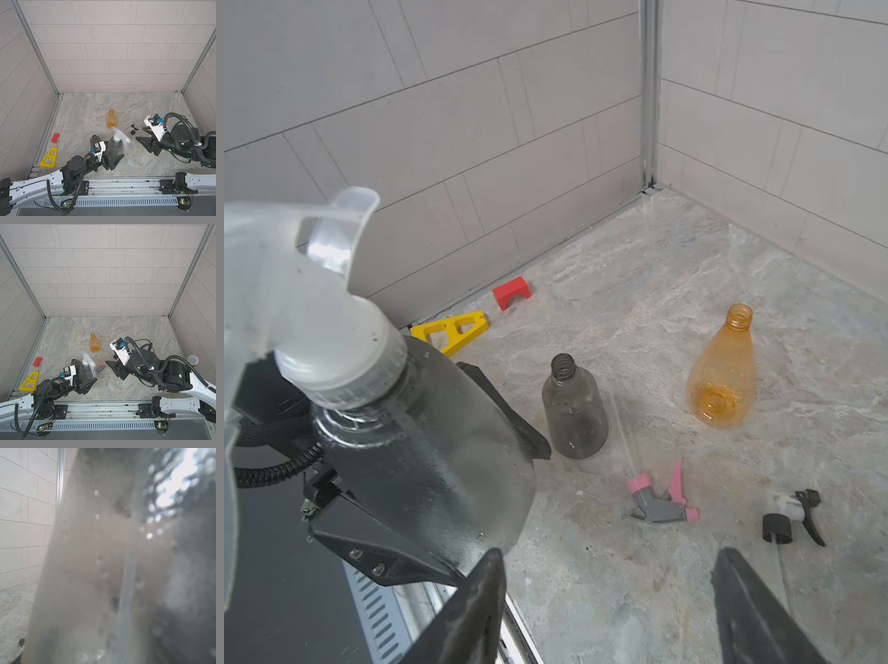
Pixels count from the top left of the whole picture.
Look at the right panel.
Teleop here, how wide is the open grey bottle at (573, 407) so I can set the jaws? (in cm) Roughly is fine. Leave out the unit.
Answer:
7
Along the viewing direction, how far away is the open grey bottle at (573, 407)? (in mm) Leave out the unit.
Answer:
443
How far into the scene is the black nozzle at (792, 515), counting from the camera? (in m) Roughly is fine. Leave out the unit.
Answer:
0.44
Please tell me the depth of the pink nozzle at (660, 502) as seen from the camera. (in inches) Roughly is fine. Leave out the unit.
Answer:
18
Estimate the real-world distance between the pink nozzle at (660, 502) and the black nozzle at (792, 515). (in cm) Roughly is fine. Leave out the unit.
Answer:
16
